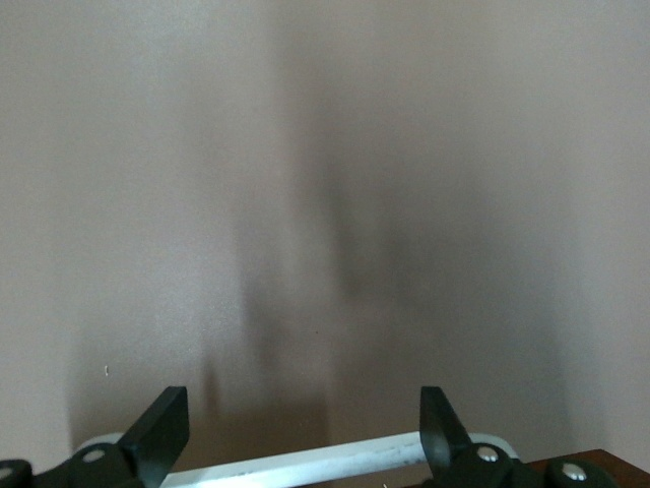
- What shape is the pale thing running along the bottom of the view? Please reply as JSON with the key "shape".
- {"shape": "long, straight bar"}
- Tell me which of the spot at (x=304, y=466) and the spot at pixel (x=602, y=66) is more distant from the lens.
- The spot at pixel (x=602, y=66)
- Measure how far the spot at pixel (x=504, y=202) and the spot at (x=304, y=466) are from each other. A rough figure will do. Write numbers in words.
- Ten inches
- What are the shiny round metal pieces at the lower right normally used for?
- fastening parts together
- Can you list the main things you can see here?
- black gripper fingers, a white bar, a plain shadowed surface, a reddish-brown corner
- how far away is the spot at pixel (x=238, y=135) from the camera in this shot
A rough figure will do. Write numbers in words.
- Eleven inches
